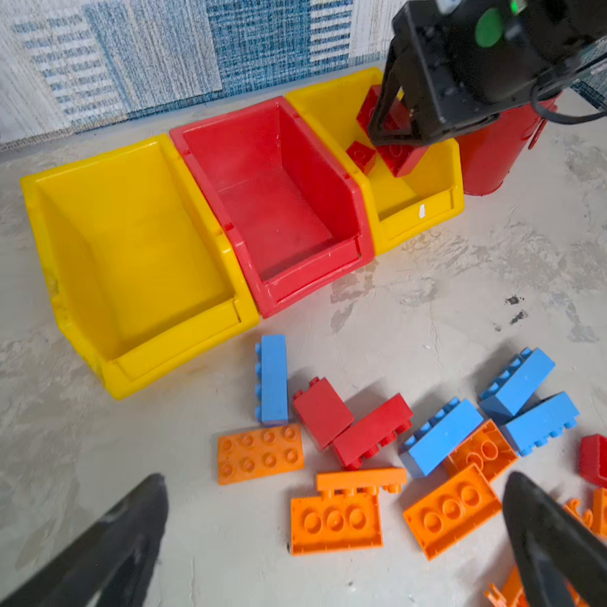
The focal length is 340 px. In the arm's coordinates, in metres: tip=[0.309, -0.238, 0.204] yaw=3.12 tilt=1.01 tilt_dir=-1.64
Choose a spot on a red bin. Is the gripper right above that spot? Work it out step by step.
Red bin: pixel (235, 115)
Going straight down, the gripper lands at: (312, 503)
Offset right in the picture ≈ -0.083 m
Offset up in the picture ≈ 0.303 m
Picture right, in the arm's axes = (cos(yaw), sin(yaw)) = (cos(3.12), sin(3.12)) = (-1.000, 0.022)
Picture up, in the arm's axes = (-sin(yaw), cos(yaw)) = (-0.022, -1.000)
Move = offset right × picture right + offset up × picture up = -0.083 × (-1.000, 0.022) + 0.303 × (-0.022, -1.000) = (0.076, -0.305) m
New position = tip + move = (0.309, -0.238) + (0.076, -0.305) = (0.385, -0.543) m
Distance to move = √(0.076² + (-0.305)²) = 0.314 m
Lined up (within 0.02 m)? 0.314 ≥ 0.02, so no
